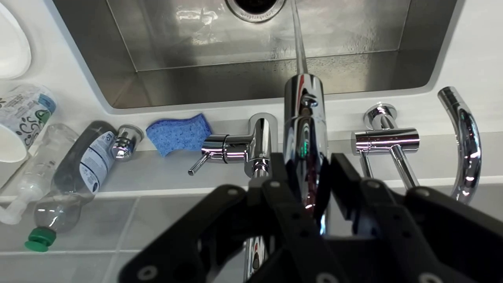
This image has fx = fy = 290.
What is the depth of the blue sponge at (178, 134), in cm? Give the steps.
Physical size ≈ 11.1 cm
Edges: (150, 140), (210, 129)
Size in the image = √((210 - 150)² + (140 - 129)²) = 61 px
Depth = focal length × physical size / size in the image = 290 × 11.1 / 61 = 52.8 cm
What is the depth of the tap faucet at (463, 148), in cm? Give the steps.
Physical size ≈ 11.5 cm
Edges: (455, 88), (470, 200)
Size in the image = √((470 - 455)² + (200 - 88)²) = 113 px
Depth = focal length × physical size / size in the image = 290 × 11.5 / 113 = 29.5 cm
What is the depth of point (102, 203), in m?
0.51
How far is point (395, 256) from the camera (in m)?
0.08
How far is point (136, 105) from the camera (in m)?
0.55
